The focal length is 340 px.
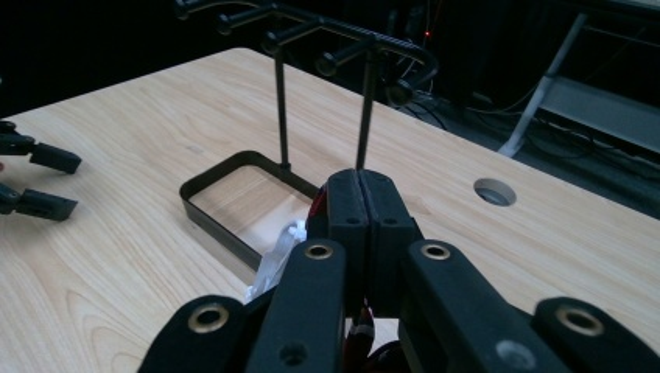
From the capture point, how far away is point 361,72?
167.2 centimetres

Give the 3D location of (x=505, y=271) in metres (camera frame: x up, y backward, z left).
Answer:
(-0.080, -0.318, -0.166)

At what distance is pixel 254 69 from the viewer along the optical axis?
60.7cm

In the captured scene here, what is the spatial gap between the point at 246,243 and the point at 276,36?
183mm

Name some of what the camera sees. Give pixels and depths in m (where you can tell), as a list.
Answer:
- tray (204,212)
- rack posts (280,112): 0.314 m
- white tag (274,260)

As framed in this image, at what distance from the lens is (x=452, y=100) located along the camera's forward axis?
165.4cm

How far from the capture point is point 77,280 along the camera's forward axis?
0.280 metres

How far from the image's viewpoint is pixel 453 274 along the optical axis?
0.065 m

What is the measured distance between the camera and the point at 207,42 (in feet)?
3.998

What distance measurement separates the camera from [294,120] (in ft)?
1.604

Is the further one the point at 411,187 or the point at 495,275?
the point at 411,187

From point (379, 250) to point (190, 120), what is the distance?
0.453 m

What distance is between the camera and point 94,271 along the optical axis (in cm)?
28.7

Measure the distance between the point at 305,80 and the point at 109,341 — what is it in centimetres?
47.0

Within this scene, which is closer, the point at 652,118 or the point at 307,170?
the point at 307,170

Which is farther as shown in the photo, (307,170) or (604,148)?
(604,148)

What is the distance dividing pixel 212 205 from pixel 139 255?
78mm

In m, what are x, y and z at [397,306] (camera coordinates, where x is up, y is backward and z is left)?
(-0.029, -0.082, -0.017)
